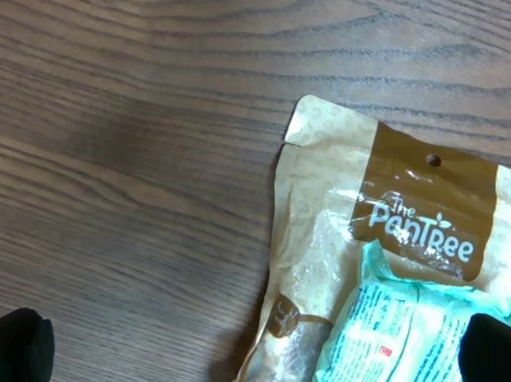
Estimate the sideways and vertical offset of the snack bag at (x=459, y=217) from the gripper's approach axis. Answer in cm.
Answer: 10.5 centimeters right and 3.4 centimeters down.
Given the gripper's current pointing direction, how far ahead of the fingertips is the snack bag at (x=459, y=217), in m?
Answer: Approx. 0.110 meters.
